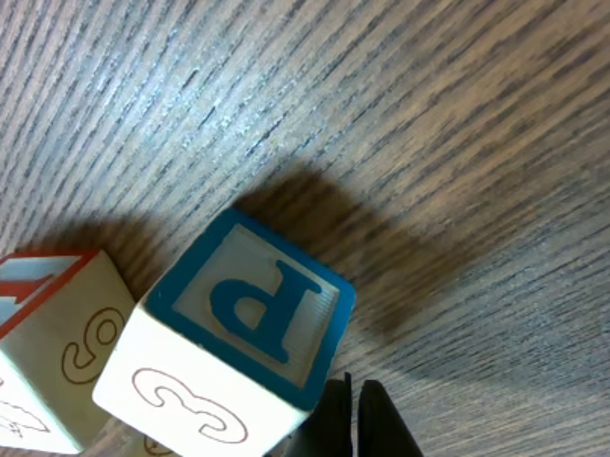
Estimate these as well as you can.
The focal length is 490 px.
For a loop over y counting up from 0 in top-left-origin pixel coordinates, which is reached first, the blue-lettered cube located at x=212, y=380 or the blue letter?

the blue letter

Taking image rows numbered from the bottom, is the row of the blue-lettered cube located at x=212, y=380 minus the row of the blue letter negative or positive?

negative

